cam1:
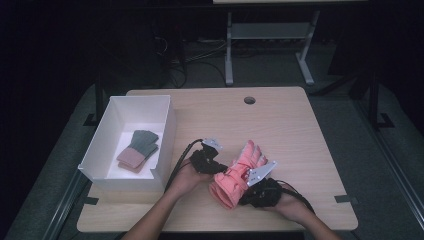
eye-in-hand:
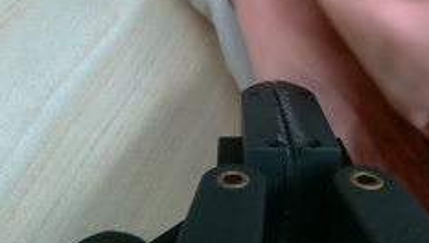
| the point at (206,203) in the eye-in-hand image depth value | 0.067 m |
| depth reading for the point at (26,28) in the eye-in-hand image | 0.133 m |
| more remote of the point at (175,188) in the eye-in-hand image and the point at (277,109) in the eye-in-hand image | the point at (175,188) in the eye-in-hand image |
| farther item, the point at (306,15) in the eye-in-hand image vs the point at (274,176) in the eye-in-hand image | the point at (306,15) in the eye-in-hand image |
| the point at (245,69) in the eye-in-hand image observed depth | 0.129 m |
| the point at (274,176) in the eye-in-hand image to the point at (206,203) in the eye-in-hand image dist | 0.019 m |
